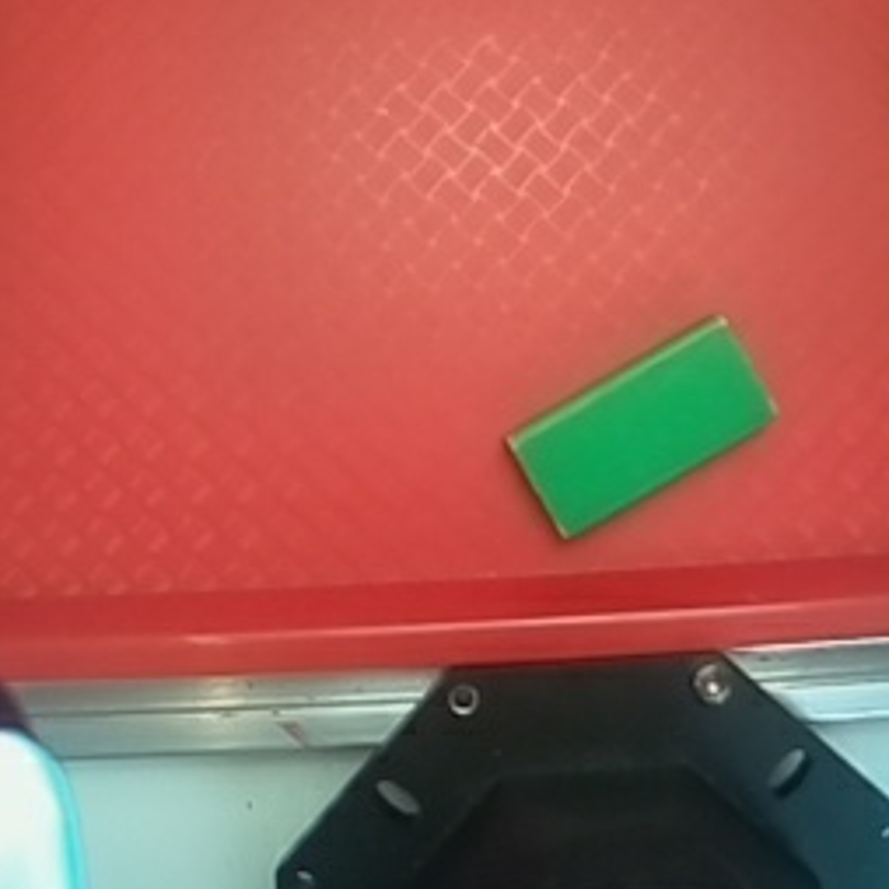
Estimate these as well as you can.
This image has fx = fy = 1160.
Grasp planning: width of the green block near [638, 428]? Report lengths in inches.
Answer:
~1.2 in
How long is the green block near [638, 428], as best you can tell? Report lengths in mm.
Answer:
~63 mm
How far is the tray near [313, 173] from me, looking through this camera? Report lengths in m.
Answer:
~0.296 m
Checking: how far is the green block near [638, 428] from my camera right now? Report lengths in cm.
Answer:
~28.3 cm
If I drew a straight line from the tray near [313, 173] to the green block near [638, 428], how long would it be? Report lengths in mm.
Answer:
~105 mm
